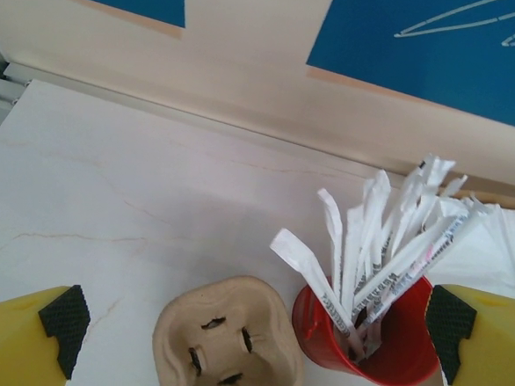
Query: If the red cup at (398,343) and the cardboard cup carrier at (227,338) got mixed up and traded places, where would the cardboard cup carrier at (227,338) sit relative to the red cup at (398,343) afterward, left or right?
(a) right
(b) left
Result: a
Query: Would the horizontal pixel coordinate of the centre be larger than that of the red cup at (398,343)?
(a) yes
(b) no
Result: b
